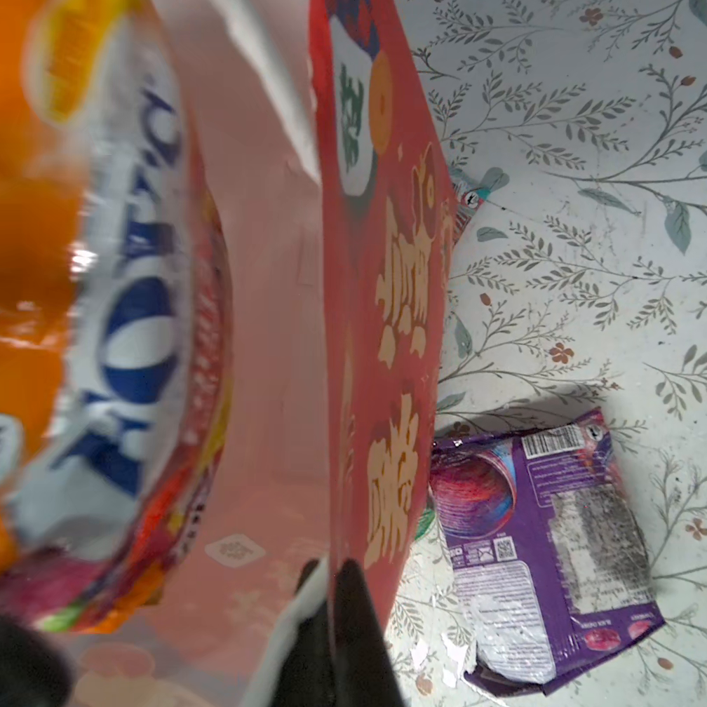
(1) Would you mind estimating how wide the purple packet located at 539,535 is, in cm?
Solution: 11.4
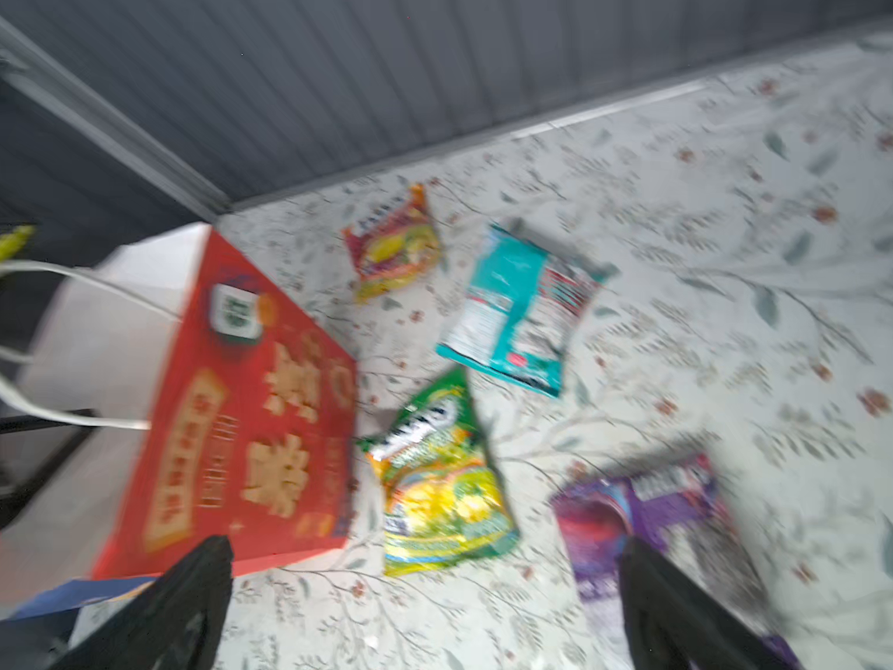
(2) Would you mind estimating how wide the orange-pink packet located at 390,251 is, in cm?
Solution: 11.9
